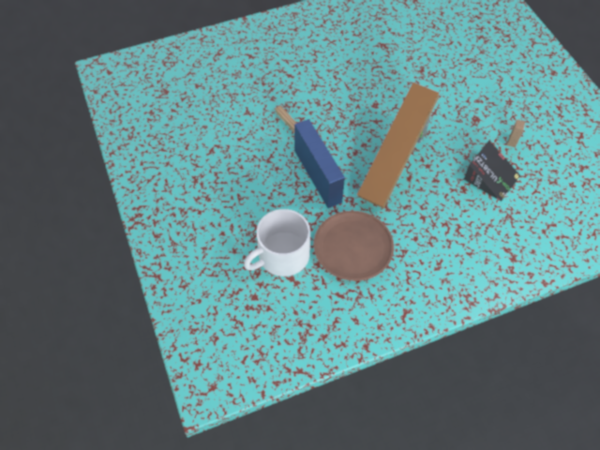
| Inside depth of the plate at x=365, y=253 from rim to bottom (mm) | 8 millimeters |
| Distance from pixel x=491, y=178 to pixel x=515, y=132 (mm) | 111 millimeters |
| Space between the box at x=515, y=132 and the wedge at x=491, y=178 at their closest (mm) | 48 millimeters |
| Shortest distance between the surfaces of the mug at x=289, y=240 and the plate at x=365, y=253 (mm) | 8 millimeters |
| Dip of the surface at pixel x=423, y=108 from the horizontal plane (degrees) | 26° |
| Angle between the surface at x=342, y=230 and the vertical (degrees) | 90° |
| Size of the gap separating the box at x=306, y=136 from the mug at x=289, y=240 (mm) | 80 millimeters |
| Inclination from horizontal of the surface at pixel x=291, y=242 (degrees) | 0° |
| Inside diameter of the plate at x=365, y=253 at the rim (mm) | 137 millimeters |
